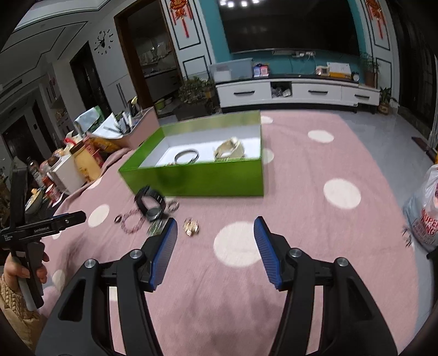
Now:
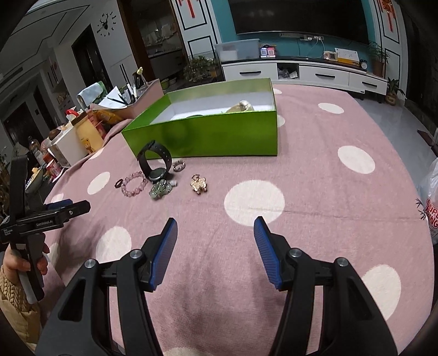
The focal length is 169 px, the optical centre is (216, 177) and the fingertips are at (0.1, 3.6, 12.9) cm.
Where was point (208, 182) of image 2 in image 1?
[199, 224]
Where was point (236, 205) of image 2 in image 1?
[224, 246]
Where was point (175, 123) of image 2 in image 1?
[168, 167]
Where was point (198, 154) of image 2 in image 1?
[190, 194]
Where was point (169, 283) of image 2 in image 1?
[168, 312]
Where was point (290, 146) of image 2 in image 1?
[277, 185]
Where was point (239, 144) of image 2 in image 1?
[228, 187]
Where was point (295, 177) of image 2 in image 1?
[279, 218]
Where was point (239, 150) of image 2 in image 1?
[228, 191]
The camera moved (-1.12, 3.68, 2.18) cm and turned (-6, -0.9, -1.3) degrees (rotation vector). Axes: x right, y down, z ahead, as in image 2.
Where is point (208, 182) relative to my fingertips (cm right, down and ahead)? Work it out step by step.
Match in image 1: (199, 224)
Lens distortion: small
Corrected for the turn = (199, 224) rotated by (6, 0.9, 1.3) degrees = (201, 205)
Parallax in y = 205 - 182 = 23 px
Pixels from centre = 205 - 177 = 28 px
Depth = (focal length × move down - pixels from centre × move ahead) / parallax = (169 × 3.68 - 28 × 2.18) / 23 = (621.92 - 61.04) / 23 = 560.88 / 23 = 24.4 cm
Right of the camera = (x - centre x) × depth / focal length = (208 - 216) × 24.4 / 169 = -1.2 cm
Down from the camera = (y - centre y) × depth / focal length = (182 - 177) × 24.4 / 169 = 0.7 cm
From the fingertips = (right, down, depth) - fingertips = (-1.2, 0.7, 24.4) - (0.1, 3.6, 12.9) = (-1.3, -2.9, 11.5) cm
Would closing now pinch that exact spot? no
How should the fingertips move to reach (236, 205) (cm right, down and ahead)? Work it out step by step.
Match in image 1: (224, 246)
Lens distortion: too large to triangulate
Depth by eye ≈ 19.9 cm
Right of the camera = (x - centre x) × depth / focal length = (236 - 216) × 19.9 / 169 = 2.4 cm
Down from the camera = (y - centre y) × depth / focal length = (205 - 177) × 19.9 / 169 = 3.3 cm
From the fingertips = (right, down, depth) - fingertips = (2.4, 3.3, 19.9) - (0.1, 3.6, 12.9) = (2.3, -0.3, 7.0) cm
Would closing now pinch that exact spot? no
